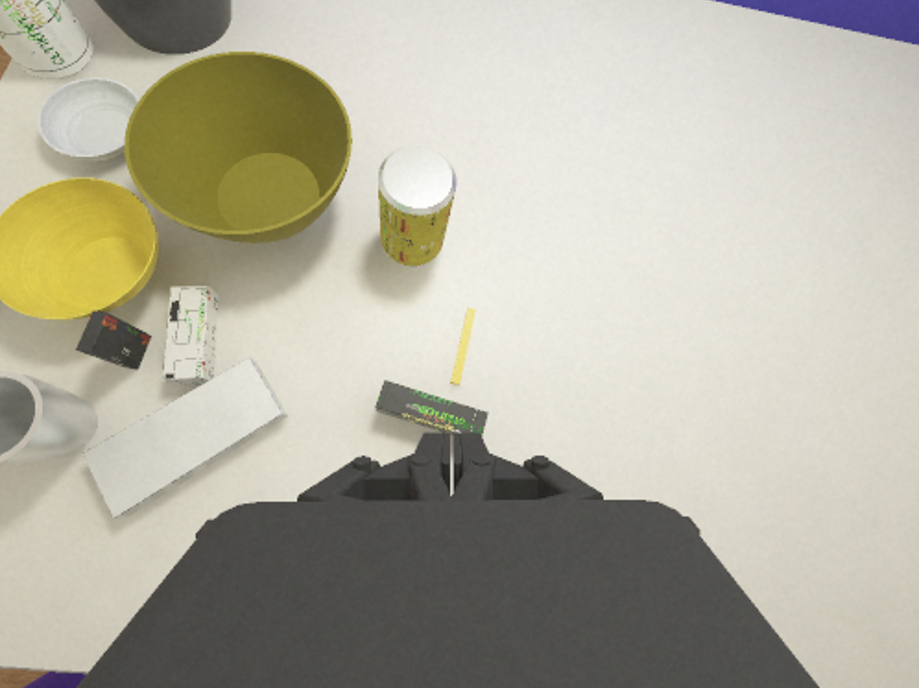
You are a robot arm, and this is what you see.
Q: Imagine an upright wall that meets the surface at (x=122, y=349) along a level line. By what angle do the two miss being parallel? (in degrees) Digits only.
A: 0
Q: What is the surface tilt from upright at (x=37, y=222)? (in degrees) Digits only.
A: 26
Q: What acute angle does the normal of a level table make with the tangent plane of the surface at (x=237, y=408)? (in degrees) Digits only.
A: 90
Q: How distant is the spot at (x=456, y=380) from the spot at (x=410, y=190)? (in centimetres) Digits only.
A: 18.7
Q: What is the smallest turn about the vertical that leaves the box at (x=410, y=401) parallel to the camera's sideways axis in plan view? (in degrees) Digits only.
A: 16
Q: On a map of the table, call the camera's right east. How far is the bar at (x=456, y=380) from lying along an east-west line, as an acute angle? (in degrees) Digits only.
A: 78
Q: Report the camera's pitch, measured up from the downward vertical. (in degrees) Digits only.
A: 15
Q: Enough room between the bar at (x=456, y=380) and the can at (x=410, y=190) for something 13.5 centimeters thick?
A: no
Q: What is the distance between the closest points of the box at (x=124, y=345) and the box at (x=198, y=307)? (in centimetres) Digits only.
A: 2.4
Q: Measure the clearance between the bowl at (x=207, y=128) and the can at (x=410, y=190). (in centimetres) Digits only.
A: 3.0
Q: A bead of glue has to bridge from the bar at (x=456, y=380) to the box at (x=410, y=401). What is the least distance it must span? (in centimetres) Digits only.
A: 2.1
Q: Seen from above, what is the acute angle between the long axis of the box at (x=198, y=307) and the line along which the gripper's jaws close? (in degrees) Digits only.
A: 85
